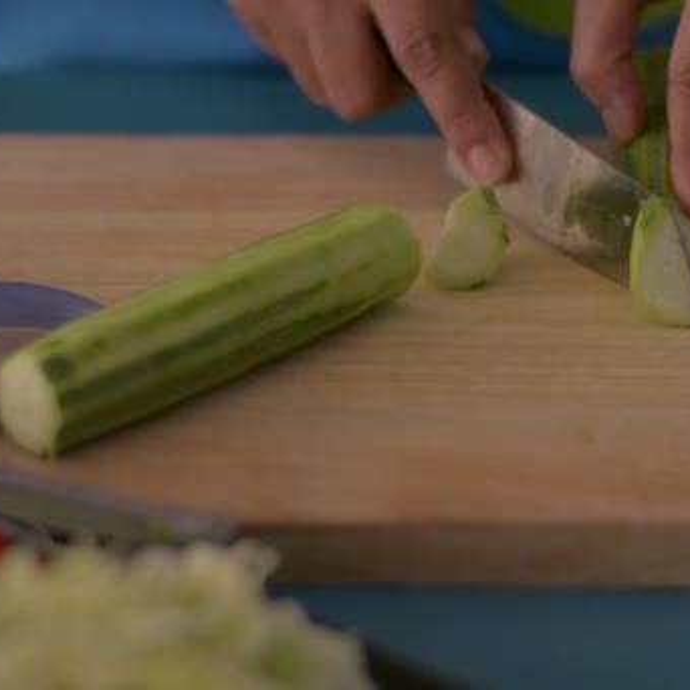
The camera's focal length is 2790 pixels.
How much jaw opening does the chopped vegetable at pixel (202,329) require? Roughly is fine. around 3 cm
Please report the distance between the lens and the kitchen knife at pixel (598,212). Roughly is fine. around 94 cm
